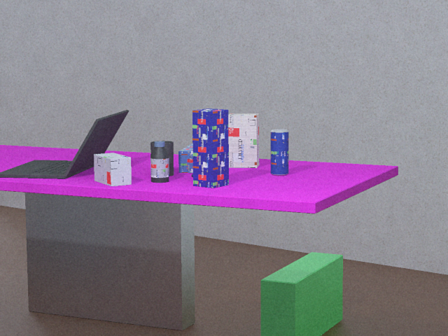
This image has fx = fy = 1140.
What's the z-distance of the can at (x=279, y=152) from the camera?
Around 3.33 metres.
How far are point (x=265, y=152) and the can at (x=279, y=152) from each other?
roughly 3.40 metres
camera to the box at (x=113, y=169) distance pls
3.16 metres from the camera.
Identify the one closer to the camera: point (x=274, y=234) or point (x=115, y=180).
It's point (x=115, y=180).
